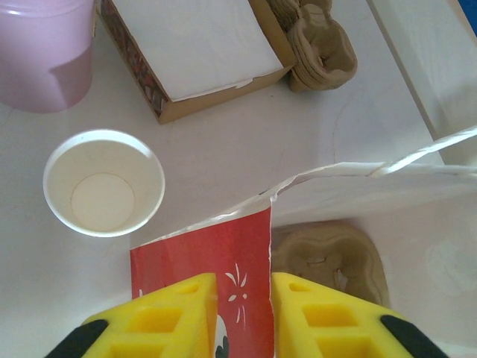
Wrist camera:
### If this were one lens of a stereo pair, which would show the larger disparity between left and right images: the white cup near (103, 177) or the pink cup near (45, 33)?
the pink cup

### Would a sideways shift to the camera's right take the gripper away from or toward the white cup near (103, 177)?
away from

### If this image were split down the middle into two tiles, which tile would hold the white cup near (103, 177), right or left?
left

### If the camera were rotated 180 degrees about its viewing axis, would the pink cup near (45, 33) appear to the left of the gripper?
no

